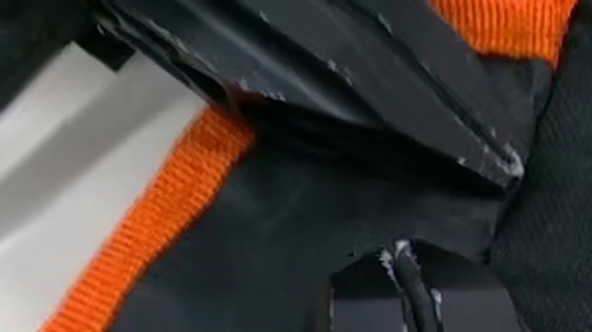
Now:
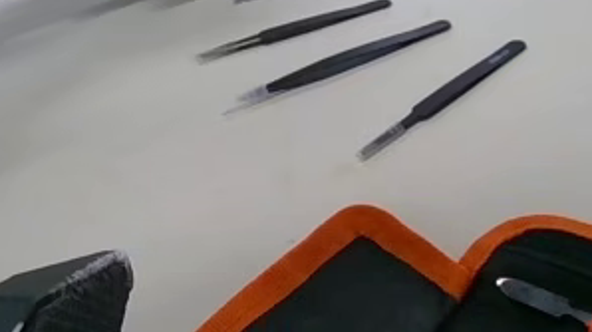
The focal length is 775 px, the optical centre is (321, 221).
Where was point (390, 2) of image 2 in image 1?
out of view
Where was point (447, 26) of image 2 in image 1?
out of view
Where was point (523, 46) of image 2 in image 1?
out of view
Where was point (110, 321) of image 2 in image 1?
on the gripper
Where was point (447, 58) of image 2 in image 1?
out of view
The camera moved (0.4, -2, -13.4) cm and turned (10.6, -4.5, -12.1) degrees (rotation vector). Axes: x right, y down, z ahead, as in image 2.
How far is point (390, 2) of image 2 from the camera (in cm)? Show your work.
In image 1: out of view, so can't triangulate
Depth by eye ≈ 41.5 cm
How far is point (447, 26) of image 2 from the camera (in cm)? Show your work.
In image 1: out of view, so can't triangulate
Depth by eye ≈ 38.5 cm
